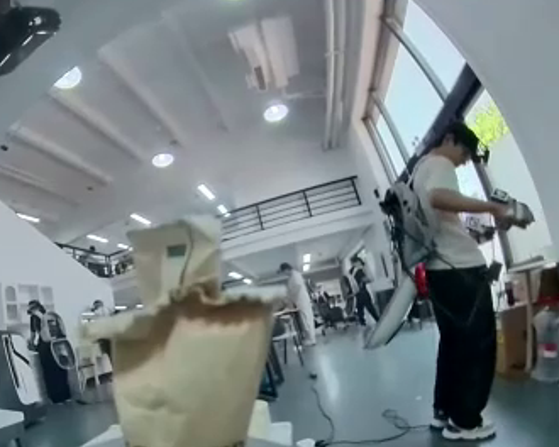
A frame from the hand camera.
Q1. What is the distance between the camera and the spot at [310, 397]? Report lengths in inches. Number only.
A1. 75.0

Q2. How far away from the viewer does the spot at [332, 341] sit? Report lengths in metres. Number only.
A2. 4.608

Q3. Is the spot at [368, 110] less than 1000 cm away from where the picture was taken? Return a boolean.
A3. True

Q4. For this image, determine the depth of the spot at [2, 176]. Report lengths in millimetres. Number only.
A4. 4692

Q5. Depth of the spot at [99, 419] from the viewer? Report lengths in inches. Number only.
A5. 62.8

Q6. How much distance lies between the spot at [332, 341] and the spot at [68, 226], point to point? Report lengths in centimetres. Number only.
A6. 912.4

